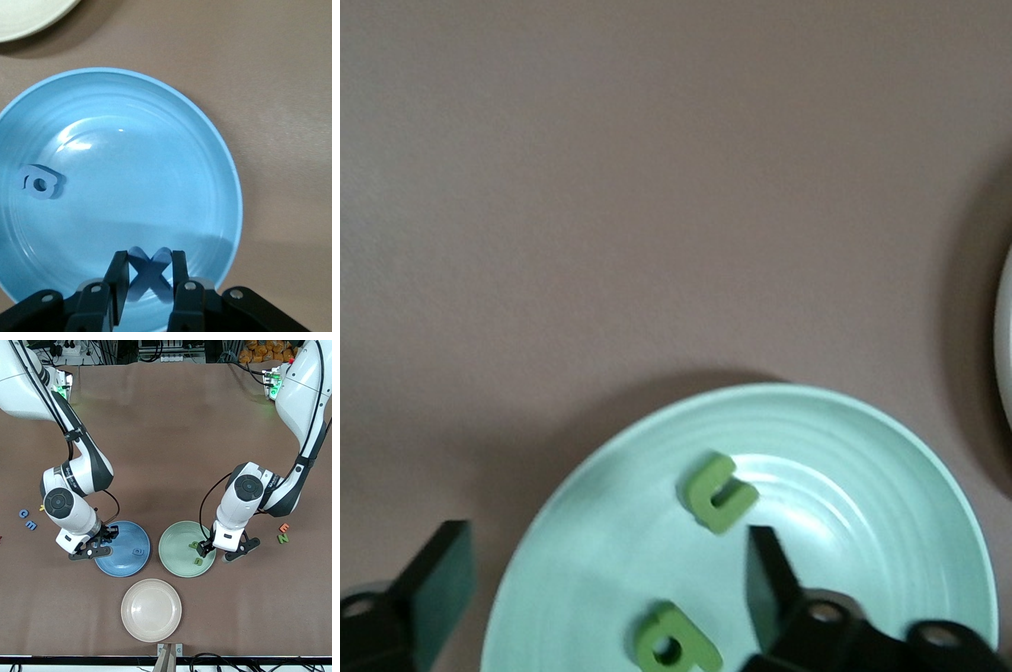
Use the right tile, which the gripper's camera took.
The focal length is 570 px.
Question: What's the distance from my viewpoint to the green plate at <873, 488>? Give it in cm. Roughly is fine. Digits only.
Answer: 23

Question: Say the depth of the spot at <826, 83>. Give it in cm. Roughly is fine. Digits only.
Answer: 24

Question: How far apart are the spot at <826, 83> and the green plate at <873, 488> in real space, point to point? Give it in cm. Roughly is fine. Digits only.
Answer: 17

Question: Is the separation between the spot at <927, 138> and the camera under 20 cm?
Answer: No

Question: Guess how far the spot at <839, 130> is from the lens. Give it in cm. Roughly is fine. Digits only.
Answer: 24

